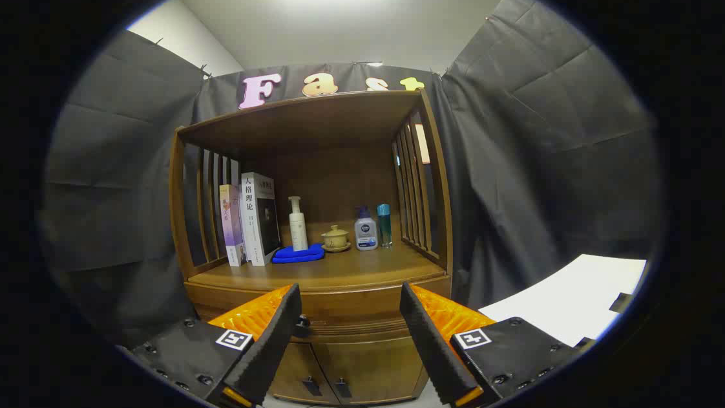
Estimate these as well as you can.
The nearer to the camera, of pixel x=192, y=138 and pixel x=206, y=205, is pixel x=192, y=138.
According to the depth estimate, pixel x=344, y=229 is 68.6 centimeters from the camera.
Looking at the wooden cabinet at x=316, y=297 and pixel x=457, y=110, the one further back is pixel x=457, y=110.
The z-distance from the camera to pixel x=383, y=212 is 60.1 centimeters.
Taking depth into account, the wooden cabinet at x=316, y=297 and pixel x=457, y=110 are 148.0 centimeters apart.
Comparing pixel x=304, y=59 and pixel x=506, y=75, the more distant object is pixel x=304, y=59.
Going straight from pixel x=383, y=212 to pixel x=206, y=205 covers 49.5 centimeters.
